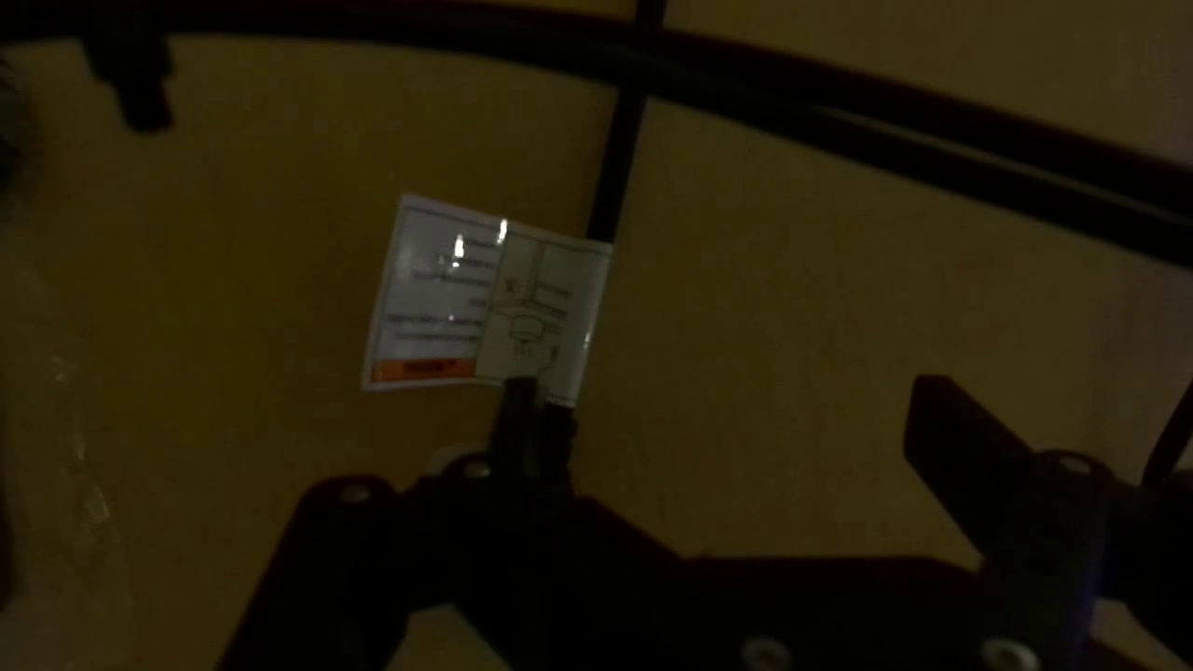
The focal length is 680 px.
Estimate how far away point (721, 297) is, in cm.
20.3
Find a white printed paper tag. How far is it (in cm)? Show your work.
Location: (488, 303)
Edge pixels: (380, 290), (591, 338)
Span in pixels = √((591 − 380)² + (338 − 290)²) = 216 px
Real span ≈ 5.8 cm
Distance = focal length × real span ÷ span in pixels = 680 × 5.8 ÷ 216 = 18.3 cm
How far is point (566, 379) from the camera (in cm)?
19.4
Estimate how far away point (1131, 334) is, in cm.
24.2
